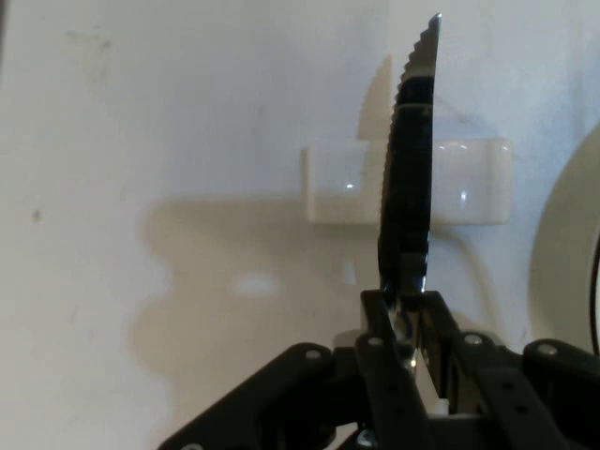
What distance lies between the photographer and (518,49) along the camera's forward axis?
219 millimetres

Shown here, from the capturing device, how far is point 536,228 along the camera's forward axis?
22.3cm

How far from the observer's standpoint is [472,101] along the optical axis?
22.3cm

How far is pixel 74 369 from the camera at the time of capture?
9.71 inches

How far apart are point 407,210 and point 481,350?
0.047m

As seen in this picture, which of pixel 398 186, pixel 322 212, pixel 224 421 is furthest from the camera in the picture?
pixel 322 212

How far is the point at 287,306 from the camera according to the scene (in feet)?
0.772

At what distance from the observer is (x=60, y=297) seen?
24.5 centimetres

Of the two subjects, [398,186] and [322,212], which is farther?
[322,212]

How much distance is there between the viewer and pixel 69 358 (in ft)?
0.809

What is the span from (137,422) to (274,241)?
0.322ft

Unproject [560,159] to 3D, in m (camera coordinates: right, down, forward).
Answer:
(0.100, -0.025, 0.220)

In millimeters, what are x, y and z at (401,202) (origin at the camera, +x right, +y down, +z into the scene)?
(29, -6, 163)

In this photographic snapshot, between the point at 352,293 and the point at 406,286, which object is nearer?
the point at 406,286

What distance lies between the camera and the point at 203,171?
9.27 inches

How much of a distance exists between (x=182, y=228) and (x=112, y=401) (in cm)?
8.1

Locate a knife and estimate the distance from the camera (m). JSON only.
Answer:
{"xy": [407, 169], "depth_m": 0.160}
